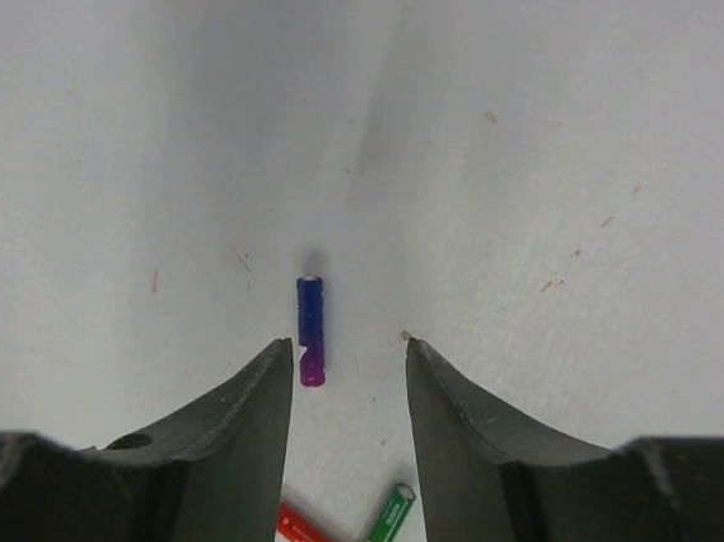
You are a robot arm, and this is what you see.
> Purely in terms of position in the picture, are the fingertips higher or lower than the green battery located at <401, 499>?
The fingertips are higher in the picture.
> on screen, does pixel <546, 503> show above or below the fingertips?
In the camera image, pixel <546, 503> is below the fingertips.
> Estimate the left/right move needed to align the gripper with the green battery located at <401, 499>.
Relative to the jaws, the side-to-side position of the green battery located at <401, 499> is 2.1 centimetres right.
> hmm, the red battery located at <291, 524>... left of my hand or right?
The red battery located at <291, 524> is positioned to the gripper's left.
